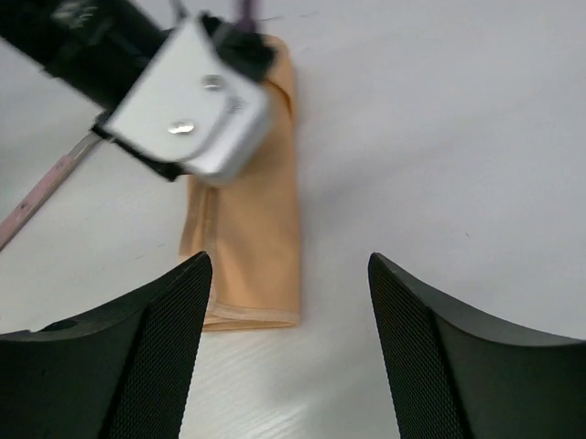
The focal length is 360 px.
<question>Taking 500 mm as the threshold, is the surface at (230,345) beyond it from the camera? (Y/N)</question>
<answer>N</answer>
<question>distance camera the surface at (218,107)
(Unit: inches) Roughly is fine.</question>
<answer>~5 in</answer>
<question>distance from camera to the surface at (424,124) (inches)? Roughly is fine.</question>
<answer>~12 in</answer>
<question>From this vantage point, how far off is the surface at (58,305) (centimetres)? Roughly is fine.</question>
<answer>~28 cm</answer>
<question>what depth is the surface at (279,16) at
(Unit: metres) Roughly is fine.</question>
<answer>~0.38 m</answer>
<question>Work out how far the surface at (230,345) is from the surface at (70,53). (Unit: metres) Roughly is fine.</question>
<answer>~0.19 m</answer>
